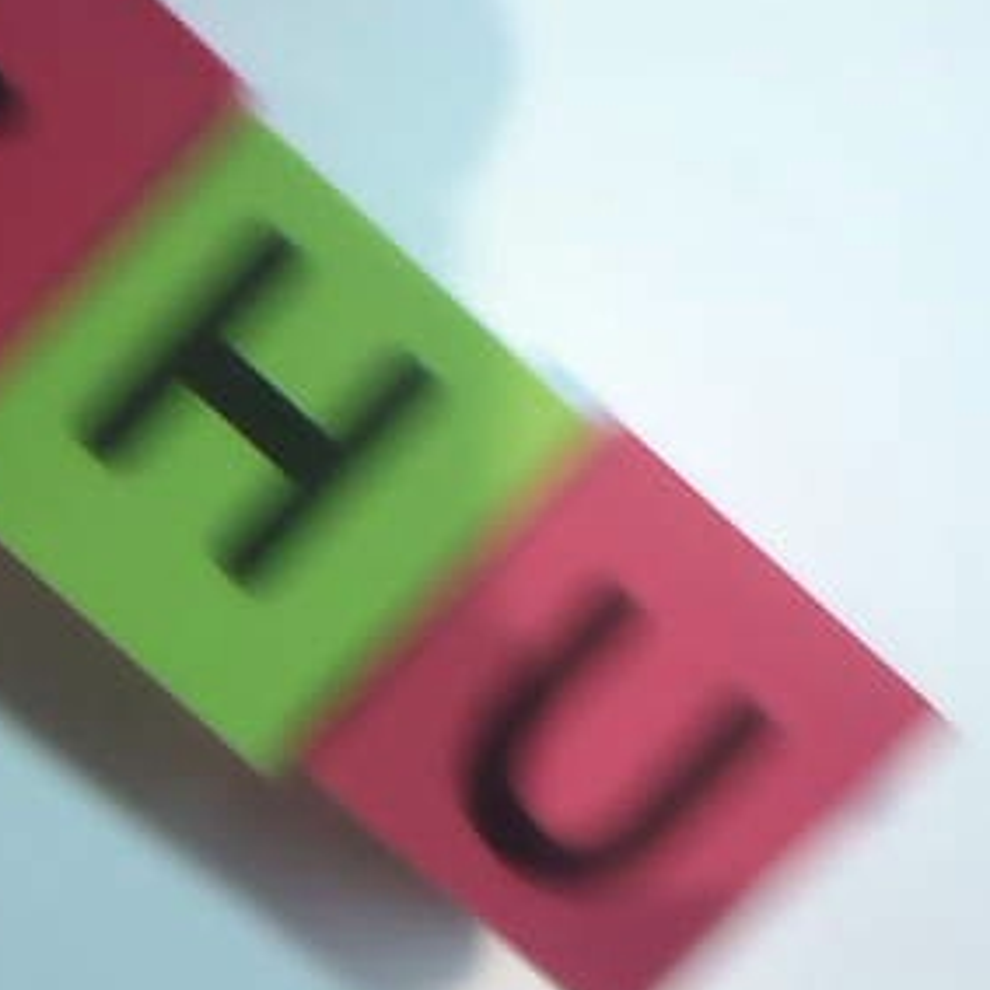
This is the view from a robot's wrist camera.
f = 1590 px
### Is the green block at (257, 498) wider than 30mm in width?
yes

### To be centred horizontally in the shot, must the green block at (257, 498) move to the right or to the left?
right

